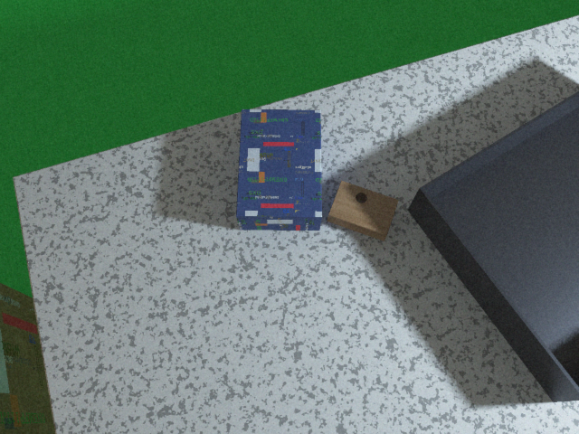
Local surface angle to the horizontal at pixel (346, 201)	0°
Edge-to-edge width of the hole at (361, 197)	0.012 meters
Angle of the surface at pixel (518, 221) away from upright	90°
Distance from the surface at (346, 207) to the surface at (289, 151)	0.082 meters
